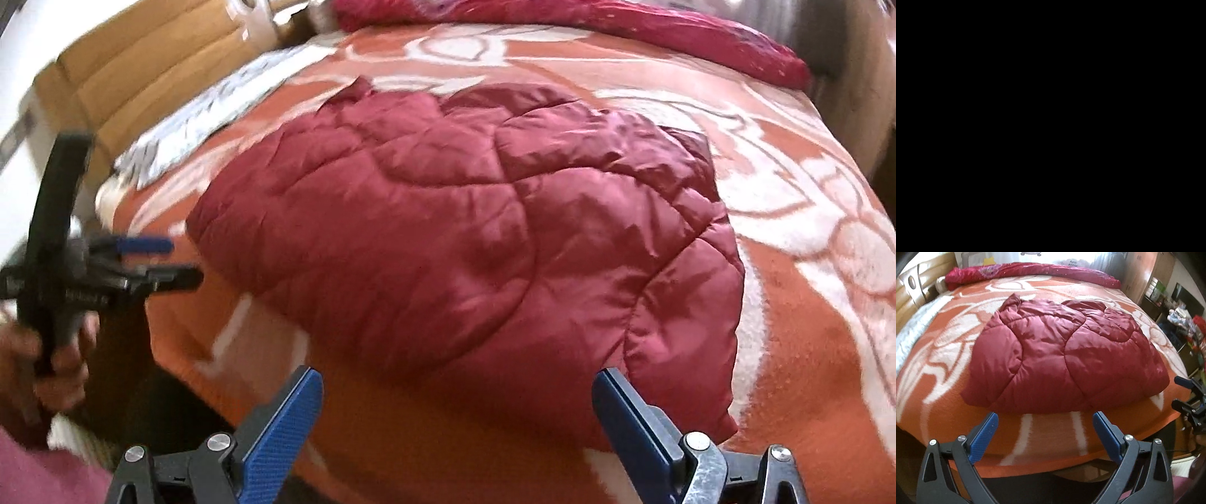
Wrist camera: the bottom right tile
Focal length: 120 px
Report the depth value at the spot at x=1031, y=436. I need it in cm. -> About 20.3 cm.
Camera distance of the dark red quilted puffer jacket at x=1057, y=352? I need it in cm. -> Maybe 16.4 cm.
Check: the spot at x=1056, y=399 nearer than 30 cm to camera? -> Yep
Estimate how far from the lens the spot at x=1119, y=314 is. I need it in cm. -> Roughly 26.8 cm from the viewpoint.
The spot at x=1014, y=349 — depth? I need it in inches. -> The spot at x=1014, y=349 sits about 6.6 in away.
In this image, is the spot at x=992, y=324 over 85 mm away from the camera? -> Yep
